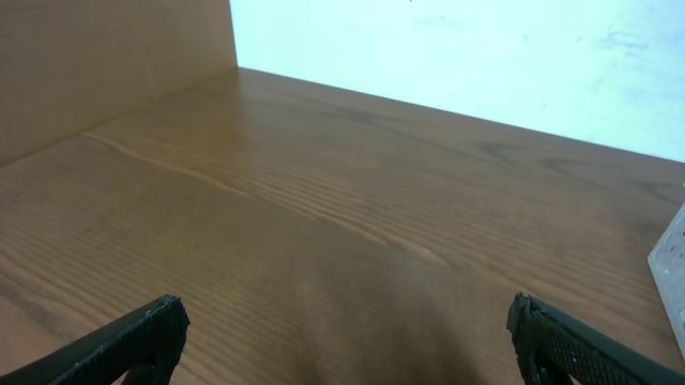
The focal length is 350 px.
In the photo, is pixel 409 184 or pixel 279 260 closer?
pixel 279 260

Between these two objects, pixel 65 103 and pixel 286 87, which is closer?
pixel 65 103

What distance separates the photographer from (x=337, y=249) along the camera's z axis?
33.0 centimetres

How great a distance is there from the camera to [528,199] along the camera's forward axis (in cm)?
40.6

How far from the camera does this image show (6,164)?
41.5 cm

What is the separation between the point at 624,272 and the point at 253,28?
27.01 inches

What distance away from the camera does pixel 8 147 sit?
41.5 cm

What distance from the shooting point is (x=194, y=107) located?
0.565 metres

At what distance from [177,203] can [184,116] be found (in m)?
0.224

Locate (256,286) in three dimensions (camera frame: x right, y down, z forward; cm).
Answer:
(-7.4, 7.8, 29.1)

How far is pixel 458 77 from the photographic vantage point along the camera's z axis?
56.4cm

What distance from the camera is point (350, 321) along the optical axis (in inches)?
10.62

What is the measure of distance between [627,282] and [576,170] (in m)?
0.196

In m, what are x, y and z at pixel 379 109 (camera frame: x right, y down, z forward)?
(0.058, -0.142, 0.591)

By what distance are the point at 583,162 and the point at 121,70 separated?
682 mm

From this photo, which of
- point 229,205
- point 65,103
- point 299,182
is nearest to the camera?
point 229,205

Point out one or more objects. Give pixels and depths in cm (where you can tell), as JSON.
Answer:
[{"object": "white basket", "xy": [675, 257]}, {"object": "white wall", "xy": [483, 54], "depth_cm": 53.1}]

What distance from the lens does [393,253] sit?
0.328 metres
